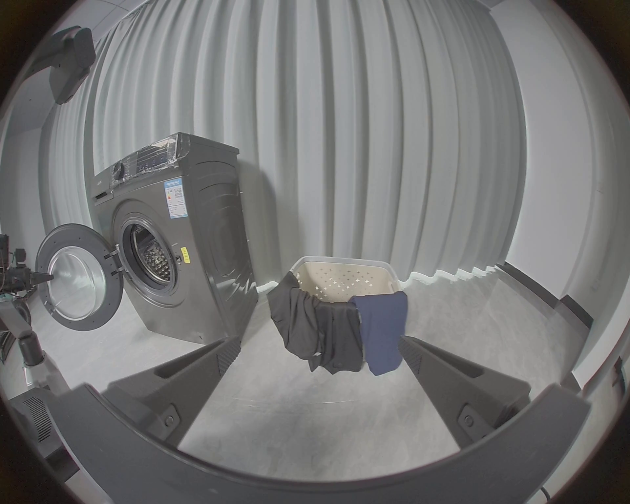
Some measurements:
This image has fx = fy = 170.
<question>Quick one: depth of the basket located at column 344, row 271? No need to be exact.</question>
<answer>0.72 m</answer>
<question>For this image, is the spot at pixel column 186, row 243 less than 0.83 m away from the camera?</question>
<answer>yes</answer>
